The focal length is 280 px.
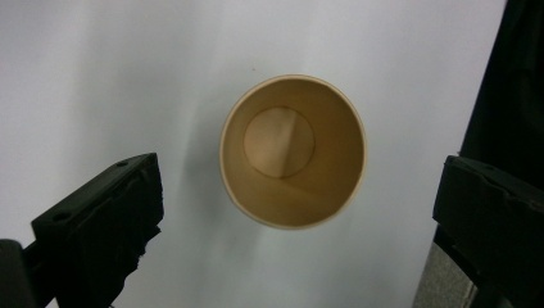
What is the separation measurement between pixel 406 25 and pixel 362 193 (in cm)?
13.4

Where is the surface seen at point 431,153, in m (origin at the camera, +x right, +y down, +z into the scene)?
(0.130, -0.001, 0.225)

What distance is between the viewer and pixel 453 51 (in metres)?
0.216

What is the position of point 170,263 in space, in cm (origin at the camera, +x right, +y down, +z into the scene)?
(-8.1, 8.7, 22.0)

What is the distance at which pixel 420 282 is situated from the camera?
24.0cm

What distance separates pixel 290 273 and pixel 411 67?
191 millimetres

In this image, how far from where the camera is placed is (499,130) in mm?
226

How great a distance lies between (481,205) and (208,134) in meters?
0.179

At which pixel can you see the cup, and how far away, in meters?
[293, 152], 0.212 meters

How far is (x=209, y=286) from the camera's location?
0.225 m

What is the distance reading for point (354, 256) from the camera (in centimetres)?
23.1

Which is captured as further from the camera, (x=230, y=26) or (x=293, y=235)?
(x=293, y=235)

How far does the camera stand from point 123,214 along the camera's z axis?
0.072m

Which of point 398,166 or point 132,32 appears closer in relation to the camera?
point 132,32

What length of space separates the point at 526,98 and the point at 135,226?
269 millimetres

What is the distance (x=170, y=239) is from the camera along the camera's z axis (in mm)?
217

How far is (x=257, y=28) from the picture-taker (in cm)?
20.3
